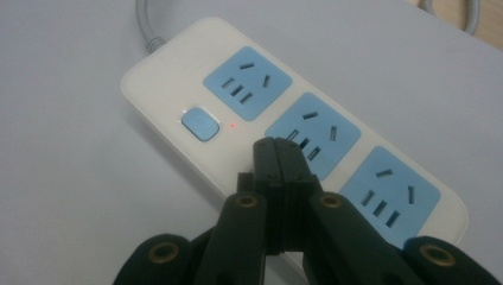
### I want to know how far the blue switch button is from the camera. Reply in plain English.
Roughly 0.123 m from the viewpoint.

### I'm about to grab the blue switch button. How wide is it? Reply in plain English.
About 0.011 m.

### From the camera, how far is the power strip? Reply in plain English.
The depth is 0.128 m.

